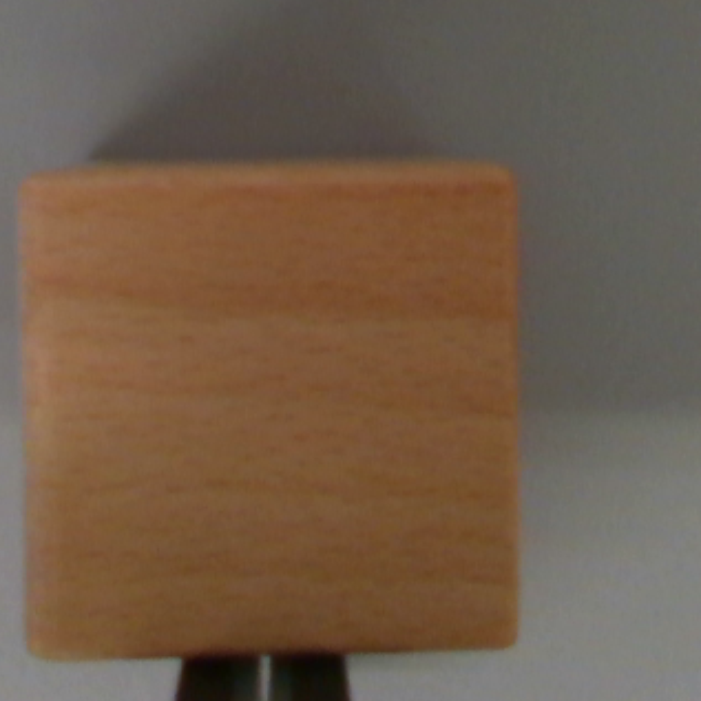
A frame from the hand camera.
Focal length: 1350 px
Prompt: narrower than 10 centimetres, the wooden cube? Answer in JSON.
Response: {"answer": true}

